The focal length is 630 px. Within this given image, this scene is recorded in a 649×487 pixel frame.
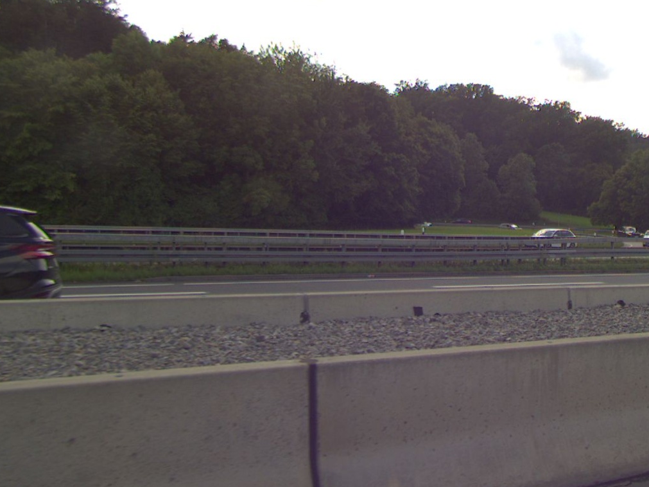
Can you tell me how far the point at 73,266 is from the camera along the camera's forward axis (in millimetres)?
8325

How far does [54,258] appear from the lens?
8.18 meters

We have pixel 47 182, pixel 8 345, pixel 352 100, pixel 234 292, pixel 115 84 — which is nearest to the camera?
pixel 8 345

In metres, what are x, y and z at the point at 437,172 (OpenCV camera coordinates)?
(12.94, -7.82, 71.28)

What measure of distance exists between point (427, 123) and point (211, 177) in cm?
2673

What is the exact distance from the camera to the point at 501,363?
3.70 m

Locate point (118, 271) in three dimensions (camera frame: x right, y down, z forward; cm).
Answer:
(-249, 33, 845)

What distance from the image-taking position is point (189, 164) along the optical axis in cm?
4896

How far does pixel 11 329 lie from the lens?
16.8 ft

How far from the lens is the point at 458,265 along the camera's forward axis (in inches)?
874

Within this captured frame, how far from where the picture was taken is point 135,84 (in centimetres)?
4715

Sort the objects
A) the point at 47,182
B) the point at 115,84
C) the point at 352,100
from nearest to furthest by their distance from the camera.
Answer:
the point at 47,182
the point at 115,84
the point at 352,100

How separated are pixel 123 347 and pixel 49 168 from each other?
42.7 metres

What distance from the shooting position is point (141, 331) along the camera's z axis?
16.2ft

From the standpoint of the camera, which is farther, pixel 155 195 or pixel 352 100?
pixel 352 100

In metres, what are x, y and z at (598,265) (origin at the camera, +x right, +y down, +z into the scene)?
(11.17, 0.89, 24.41)

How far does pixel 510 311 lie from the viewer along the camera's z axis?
243 inches

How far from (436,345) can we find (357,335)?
91 cm

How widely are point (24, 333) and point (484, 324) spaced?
141 inches

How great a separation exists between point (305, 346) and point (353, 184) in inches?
1979

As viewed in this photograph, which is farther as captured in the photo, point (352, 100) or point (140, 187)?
point (352, 100)

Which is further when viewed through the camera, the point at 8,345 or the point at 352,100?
the point at 352,100

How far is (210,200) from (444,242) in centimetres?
2734
